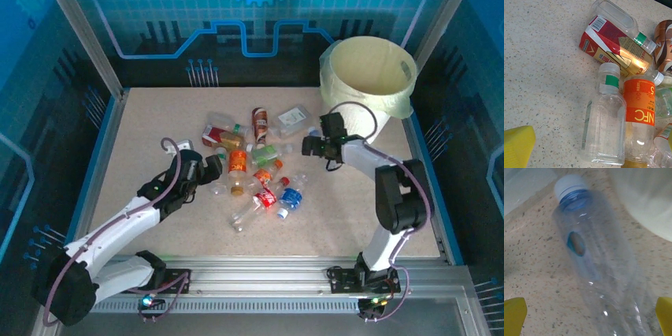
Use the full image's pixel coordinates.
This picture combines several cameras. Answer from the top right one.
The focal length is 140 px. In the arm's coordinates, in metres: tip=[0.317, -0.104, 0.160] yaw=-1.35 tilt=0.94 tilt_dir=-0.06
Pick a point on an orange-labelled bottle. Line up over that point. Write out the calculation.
Orange-labelled bottle: pixel (638, 105)
Spot straight below the gripper: (569, 139)
Offset right in the picture ≈ 0.098 m
Offset up in the picture ≈ 0.052 m
Picture right, in the arm's axes = (cos(yaw), sin(yaw)) = (cos(-1.35), sin(-1.35)) = (0.219, -0.976)
Picture up, in the arm's axes = (-sin(yaw), cos(yaw)) = (0.976, 0.219)
Move = offset right * picture right + offset up * picture up = 0.098 * (0.219, -0.976) + 0.052 * (0.976, 0.219) = (0.072, -0.084) m
Target = tip + move = (0.317, -0.104) + (0.072, -0.084) = (0.389, -0.188) m
Distance to move = sqrt(0.072^2 + (-0.084)^2) = 0.111 m
Lined up to begin with (within 0.02 m)? 0.111 >= 0.02, so no
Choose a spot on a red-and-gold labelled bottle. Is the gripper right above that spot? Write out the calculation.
Red-and-gold labelled bottle: pixel (613, 45)
Spot straight below the gripper: (569, 139)
Offset right in the picture ≈ 0.053 m
Offset up in the picture ≈ 0.154 m
Picture right, in the arm's axes = (cos(yaw), sin(yaw)) = (cos(-1.35), sin(-1.35)) = (0.219, -0.976)
Picture up, in the arm's axes = (-sin(yaw), cos(yaw)) = (0.976, 0.219)
Move = offset right * picture right + offset up * picture up = 0.053 * (0.219, -0.976) + 0.154 * (0.976, 0.219) = (0.162, -0.018) m
Target = tip + move = (0.317, -0.104) + (0.162, -0.018) = (0.479, -0.122) m
Distance to move = sqrt(0.162^2 + (-0.018)^2) = 0.163 m
Lined up (within 0.02 m)? 0.163 >= 0.02, so no
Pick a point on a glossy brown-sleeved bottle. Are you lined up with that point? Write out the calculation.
Glossy brown-sleeved bottle: pixel (666, 42)
Spot straight below the gripper: (569, 139)
Offset right in the picture ≈ 0.193 m
Offset up in the picture ≈ 0.211 m
Picture right, in the arm's axes = (cos(yaw), sin(yaw)) = (cos(-1.35), sin(-1.35)) = (0.219, -0.976)
Picture up, in the arm's axes = (-sin(yaw), cos(yaw)) = (0.976, 0.219)
Move = offset right * picture right + offset up * picture up = 0.193 * (0.219, -0.976) + 0.211 * (0.976, 0.219) = (0.248, -0.142) m
Target = tip + move = (0.317, -0.104) + (0.248, -0.142) = (0.565, -0.246) m
Distance to move = sqrt(0.248^2 + (-0.142)^2) = 0.286 m
Lined up (within 0.02 m)? 0.286 >= 0.02, so no
